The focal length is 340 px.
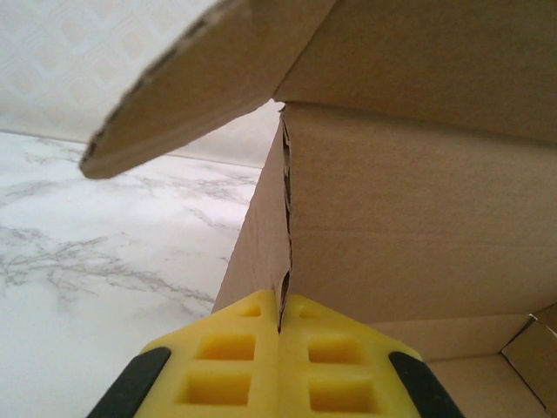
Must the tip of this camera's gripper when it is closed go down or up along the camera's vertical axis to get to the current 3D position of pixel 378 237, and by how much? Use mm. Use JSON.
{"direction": "up", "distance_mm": 19}

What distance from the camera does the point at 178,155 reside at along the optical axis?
474mm

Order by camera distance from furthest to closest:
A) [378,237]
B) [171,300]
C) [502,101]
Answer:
[171,300]
[378,237]
[502,101]

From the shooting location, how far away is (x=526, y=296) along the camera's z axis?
8.57 inches

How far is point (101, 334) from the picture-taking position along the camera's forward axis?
233mm

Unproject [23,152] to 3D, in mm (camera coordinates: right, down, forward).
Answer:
(-287, -62, 381)

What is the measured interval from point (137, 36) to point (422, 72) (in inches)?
16.03

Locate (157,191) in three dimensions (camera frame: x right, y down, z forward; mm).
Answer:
(-135, -18, 382)

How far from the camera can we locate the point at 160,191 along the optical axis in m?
0.38

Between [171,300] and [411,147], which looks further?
[171,300]

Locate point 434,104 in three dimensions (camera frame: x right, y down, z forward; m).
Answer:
(0.040, -0.026, 0.086)

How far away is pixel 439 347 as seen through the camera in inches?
9.57

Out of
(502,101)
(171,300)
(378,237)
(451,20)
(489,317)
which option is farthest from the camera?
(171,300)

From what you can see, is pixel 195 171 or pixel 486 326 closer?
pixel 486 326

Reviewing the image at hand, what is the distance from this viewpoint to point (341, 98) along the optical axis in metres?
0.08

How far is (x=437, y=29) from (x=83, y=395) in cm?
24.7

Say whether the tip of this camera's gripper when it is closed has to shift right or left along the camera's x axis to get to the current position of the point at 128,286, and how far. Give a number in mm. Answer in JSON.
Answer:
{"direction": "left", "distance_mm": 119}

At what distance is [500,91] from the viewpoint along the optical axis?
8.5 cm

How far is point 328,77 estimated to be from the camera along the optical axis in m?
0.07

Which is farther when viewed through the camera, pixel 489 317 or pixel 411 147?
pixel 489 317

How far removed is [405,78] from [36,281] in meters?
0.29

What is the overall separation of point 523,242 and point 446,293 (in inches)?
1.82

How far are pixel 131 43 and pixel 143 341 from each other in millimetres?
336

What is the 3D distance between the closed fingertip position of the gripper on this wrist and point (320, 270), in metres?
0.04

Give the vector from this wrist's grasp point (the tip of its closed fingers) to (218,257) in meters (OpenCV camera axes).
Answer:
(-0.057, 0.017, 0.225)

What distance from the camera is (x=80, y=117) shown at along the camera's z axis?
443 mm
